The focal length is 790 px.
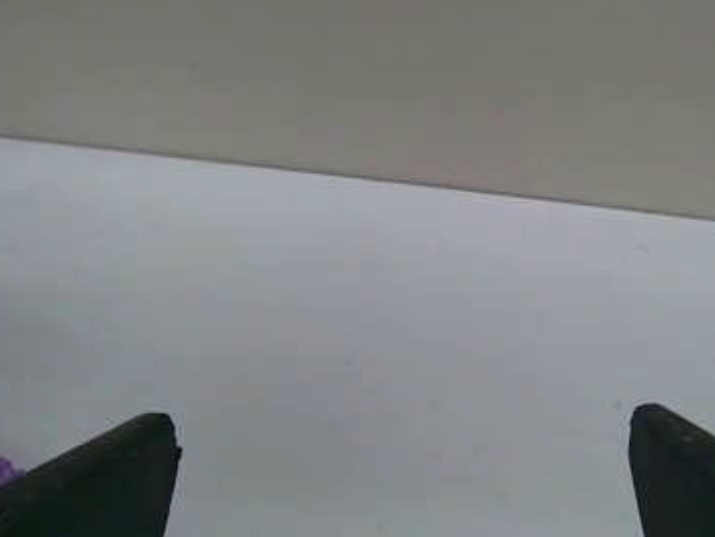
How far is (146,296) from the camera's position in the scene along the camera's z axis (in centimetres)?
54.9

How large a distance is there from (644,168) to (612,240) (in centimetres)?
5.6

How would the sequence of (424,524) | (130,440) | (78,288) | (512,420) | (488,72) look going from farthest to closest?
(78,288), (488,72), (512,420), (424,524), (130,440)

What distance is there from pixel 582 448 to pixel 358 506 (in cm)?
14.2

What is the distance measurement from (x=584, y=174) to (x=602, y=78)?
0.085m

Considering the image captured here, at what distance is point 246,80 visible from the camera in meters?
0.560

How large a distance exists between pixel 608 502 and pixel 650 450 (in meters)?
0.354

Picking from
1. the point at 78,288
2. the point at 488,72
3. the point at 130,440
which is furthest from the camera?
the point at 78,288

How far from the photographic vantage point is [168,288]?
55.2 cm

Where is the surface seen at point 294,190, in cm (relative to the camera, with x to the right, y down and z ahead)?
(-4.6, -5.8, 60.5)

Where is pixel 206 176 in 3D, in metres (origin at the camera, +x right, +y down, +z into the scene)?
(-0.113, -0.069, 0.616)

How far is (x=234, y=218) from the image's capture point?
58.9 cm

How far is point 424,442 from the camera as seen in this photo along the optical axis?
0.477 m

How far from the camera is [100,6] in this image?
0.535 metres

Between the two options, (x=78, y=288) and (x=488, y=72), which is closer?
(x=488, y=72)

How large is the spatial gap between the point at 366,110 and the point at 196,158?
0.148 m

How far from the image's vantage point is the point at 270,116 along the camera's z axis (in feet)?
1.908

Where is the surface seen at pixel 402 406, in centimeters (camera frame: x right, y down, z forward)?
(2.9, 8.7, 49.3)

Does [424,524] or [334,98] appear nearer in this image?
[424,524]

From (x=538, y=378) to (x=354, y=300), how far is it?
13.5 centimetres

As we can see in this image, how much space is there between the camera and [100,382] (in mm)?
509

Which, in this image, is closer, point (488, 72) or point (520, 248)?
point (488, 72)

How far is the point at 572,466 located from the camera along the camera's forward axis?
465 mm
